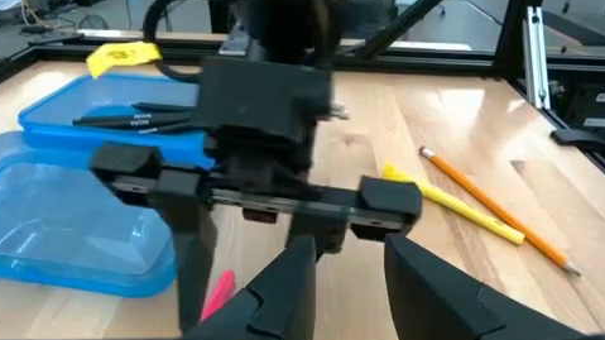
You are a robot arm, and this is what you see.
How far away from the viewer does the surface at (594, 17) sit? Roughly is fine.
Approximately 144 in

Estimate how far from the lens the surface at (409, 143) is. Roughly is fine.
Approximately 17 in

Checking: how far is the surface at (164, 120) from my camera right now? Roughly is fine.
Approximately 17 in

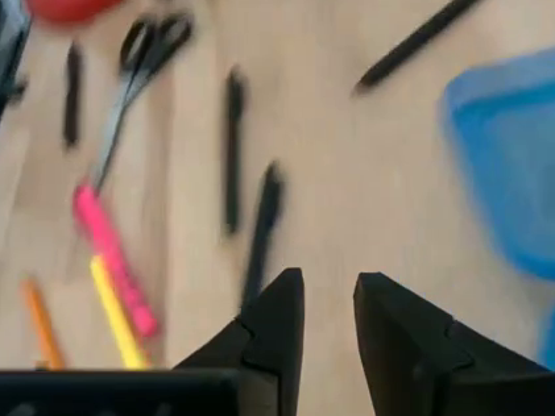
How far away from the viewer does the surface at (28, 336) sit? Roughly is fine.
Approximately 11 in

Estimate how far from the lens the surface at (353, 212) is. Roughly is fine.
Approximately 10 in

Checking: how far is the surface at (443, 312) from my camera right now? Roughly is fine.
Approximately 3 in

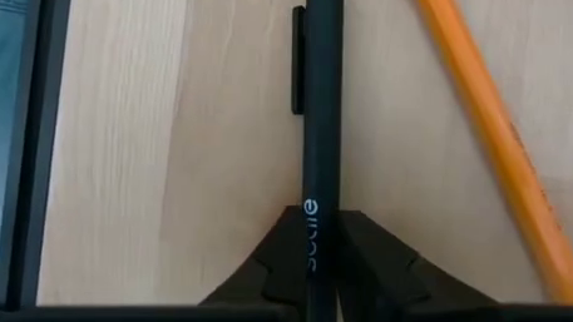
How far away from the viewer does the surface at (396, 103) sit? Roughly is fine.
Approximately 3 in

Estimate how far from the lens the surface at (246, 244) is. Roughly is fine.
Approximately 3 in

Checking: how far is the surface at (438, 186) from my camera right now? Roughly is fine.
Approximately 3 in

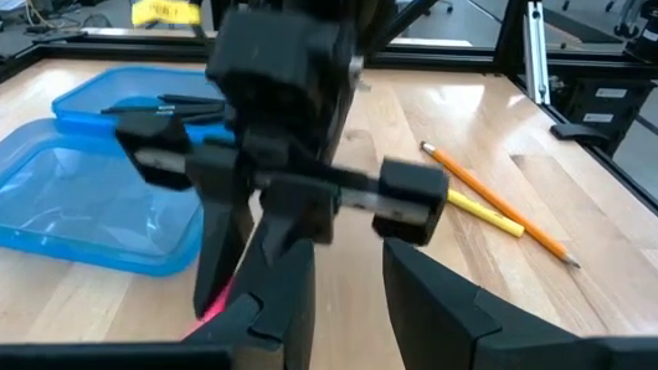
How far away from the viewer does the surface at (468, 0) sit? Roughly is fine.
Approximately 144 in

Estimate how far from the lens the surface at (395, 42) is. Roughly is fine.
Approximately 26 in

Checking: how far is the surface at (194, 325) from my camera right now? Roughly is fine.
Approximately 9 in

